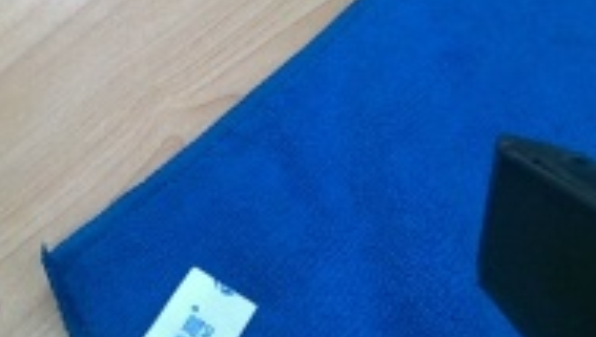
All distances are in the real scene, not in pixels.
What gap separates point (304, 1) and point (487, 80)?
0.07m

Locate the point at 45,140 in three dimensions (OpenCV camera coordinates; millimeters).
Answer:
(-79, -9, 203)

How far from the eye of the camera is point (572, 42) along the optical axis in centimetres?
25.9

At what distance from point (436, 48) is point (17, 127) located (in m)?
0.14

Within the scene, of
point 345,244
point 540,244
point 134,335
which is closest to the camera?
point 540,244

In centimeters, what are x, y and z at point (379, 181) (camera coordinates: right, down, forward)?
(2.3, 0.4, 21.4)

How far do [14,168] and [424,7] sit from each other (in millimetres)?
155

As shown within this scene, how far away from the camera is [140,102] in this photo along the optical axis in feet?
0.71

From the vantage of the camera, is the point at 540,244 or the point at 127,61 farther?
the point at 127,61

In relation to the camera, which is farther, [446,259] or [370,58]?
[370,58]

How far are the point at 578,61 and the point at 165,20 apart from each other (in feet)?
0.47

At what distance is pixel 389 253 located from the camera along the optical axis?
202 millimetres

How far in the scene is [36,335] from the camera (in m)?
0.17

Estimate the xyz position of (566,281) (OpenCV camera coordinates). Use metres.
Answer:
(0.032, 0.014, 0.092)

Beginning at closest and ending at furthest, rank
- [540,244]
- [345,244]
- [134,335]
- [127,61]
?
[540,244] → [134,335] → [345,244] → [127,61]

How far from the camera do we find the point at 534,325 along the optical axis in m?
0.10

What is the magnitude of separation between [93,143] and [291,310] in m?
0.08

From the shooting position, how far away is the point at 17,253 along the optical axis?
0.601ft

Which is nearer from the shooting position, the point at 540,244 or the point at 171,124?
the point at 540,244

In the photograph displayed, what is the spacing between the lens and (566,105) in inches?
9.56

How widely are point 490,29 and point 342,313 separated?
0.402 feet

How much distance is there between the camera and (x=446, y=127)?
229 mm

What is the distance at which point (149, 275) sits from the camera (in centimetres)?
18.6
